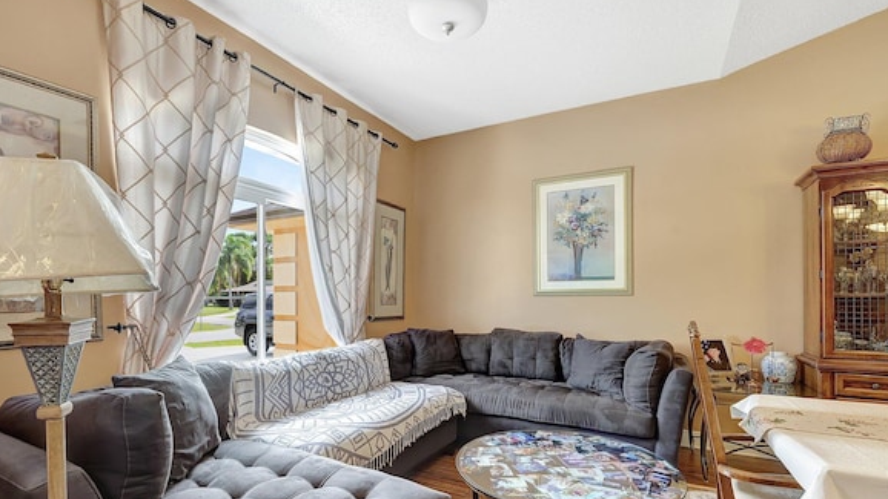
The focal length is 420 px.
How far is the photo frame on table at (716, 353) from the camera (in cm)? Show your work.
Edge pixels: (711, 339), (720, 371)
True size ≈ 25.1 cm
Size in the image = sqrt((720 - 711)^2 + (371 - 339)^2) = 33 px
Depth = focal length * true size / size in the image = 420 * 25.1 / 33 = 319.5 cm
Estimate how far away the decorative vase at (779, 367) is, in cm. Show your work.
Edge pixels: (761, 367), (797, 367)
True size ≈ 24.6 cm
Size in the image = 797 - 761 = 36 px
Depth = focal length * true size / size in the image = 420 * 24.6 / 36 = 287.0 cm
